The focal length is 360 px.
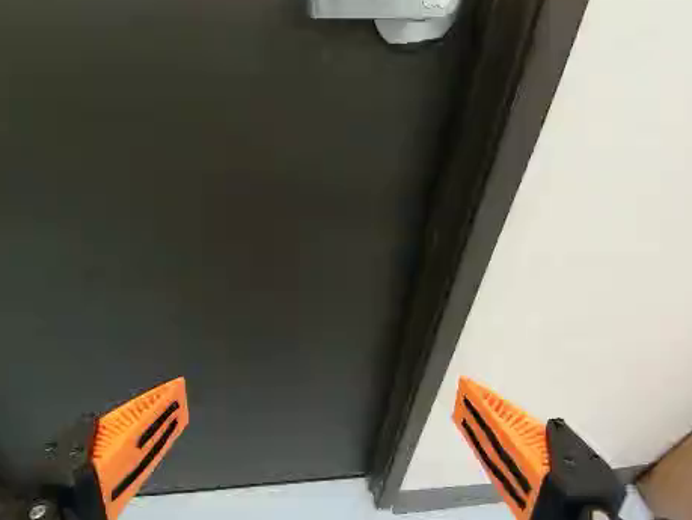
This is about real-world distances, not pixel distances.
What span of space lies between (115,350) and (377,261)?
456 mm

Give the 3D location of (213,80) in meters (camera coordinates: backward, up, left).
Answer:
(-0.384, 0.184, 0.138)

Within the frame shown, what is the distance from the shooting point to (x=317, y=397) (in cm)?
71.2

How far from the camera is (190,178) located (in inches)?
16.96

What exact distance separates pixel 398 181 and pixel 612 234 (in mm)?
291

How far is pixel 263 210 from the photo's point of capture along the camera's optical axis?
0.470m

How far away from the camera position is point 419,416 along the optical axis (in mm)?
649

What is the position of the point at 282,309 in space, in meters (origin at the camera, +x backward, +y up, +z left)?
(-0.568, -0.080, 0.103)

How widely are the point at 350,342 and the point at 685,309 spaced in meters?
0.543

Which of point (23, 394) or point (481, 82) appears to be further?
point (23, 394)

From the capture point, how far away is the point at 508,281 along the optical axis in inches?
20.81

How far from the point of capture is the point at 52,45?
1.116 feet

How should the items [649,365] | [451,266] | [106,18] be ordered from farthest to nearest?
[649,365] > [451,266] > [106,18]

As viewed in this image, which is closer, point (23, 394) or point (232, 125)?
point (232, 125)

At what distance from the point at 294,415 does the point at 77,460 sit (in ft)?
2.275

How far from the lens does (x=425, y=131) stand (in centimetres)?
45.5

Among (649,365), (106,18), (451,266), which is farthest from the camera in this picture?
(649,365)

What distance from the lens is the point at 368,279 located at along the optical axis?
1.844 ft

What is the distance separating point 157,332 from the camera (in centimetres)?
54.9

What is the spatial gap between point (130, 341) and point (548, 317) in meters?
0.670

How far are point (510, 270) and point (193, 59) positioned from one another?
1.498 feet

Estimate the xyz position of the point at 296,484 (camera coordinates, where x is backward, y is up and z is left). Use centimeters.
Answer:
(-90.9, -61.5, 13.5)
